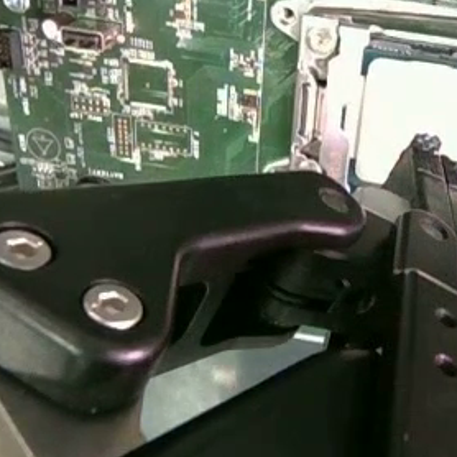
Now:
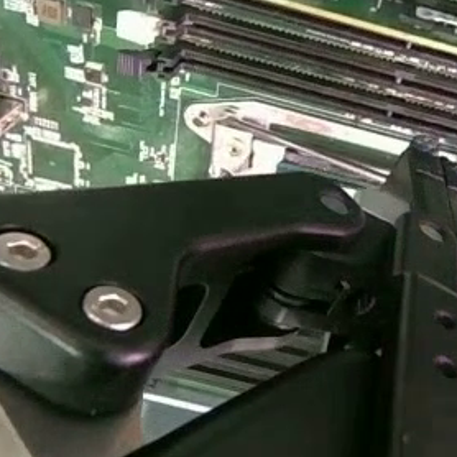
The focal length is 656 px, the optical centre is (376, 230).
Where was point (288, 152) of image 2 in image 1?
[372, 38]
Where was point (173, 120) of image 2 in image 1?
[260, 23]
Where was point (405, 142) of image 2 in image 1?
out of view
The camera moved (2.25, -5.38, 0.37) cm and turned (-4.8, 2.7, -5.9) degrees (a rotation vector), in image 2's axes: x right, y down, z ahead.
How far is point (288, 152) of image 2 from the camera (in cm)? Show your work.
Same point in image 1: (372, 38)
Lens distortion: small
With the camera's turn undone = (372, 38) rotated by (4.8, -2.7, 5.9) degrees = (364, -24)
Shift in y = -24 - 152 = -176 px
Pixels from centre = -24 - 230 = -254 px
Depth = (focal length · move down - pixels from centre · move ahead) / shift = (656 · (-5.38) - (-254) · 0.37) / (-176) = (-3529.28 - (-93.98)) / (-176) = -3435.3 / (-176) = 19.5 cm
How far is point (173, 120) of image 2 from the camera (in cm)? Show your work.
Same point in image 1: (260, 23)
Lens distortion: small
With the camera's turn undone = (260, 23) rotated by (4.8, -2.7, 5.9) degrees = (249, -54)
Shift in y = -54 - 120 = -174 px
Pixels from centre = -54 - 230 = -284 px
Depth = (focal length · move down - pixels from centre · move ahead) / shift = (656 · (-5.38) - (-284) · 0.37) / (-174) = (-3529.28 - (-105.08)) / (-174) = -3424.2 / (-174) = 19.7 cm
